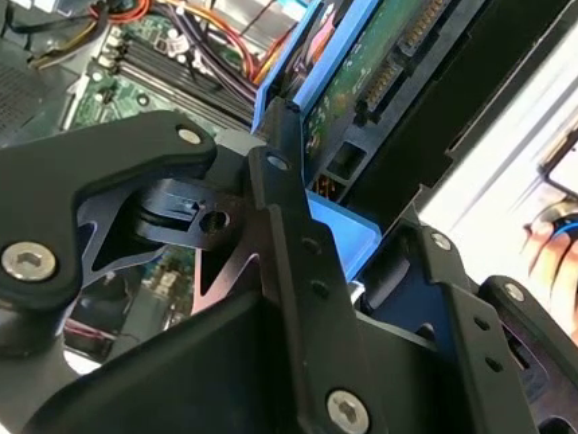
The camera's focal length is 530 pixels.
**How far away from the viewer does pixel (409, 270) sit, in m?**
roughly 0.122 m

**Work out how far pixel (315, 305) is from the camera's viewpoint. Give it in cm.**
roughly 8.0 cm

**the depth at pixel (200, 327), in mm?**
roughly 76 mm

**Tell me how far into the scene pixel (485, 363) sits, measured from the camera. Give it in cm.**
roughly 8.7 cm

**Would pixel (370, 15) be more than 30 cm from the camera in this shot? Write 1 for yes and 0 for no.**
0

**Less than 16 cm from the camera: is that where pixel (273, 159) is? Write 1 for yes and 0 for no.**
1

